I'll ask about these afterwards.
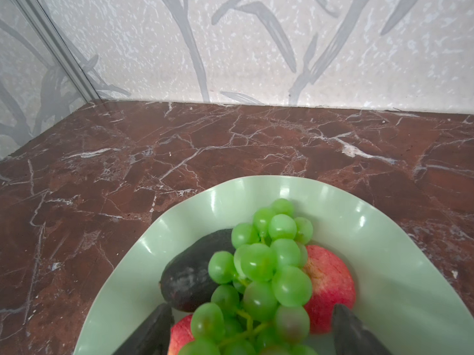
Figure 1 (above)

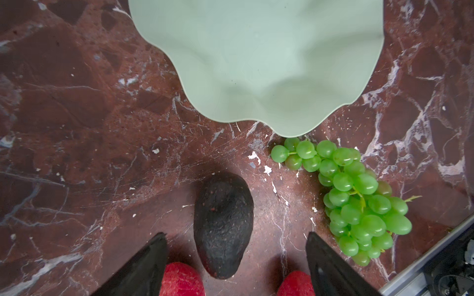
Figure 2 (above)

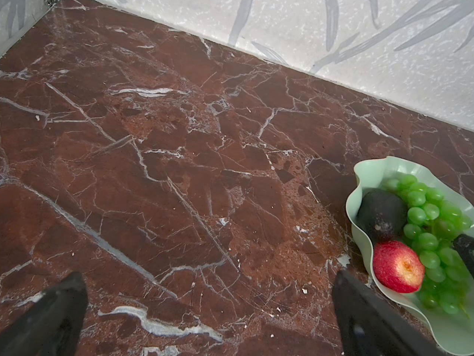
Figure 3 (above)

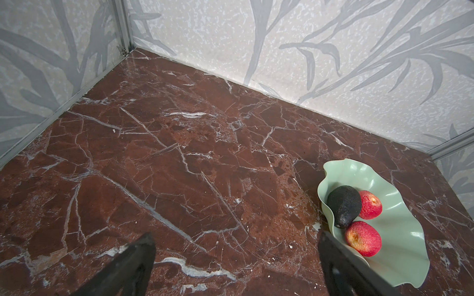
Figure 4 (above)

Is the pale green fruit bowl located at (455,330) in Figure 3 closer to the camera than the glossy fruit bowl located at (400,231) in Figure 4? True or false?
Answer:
True.
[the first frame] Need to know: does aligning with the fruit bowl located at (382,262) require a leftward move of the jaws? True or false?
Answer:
False.
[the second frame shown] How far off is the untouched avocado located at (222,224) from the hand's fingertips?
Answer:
About 4.2 centimetres.
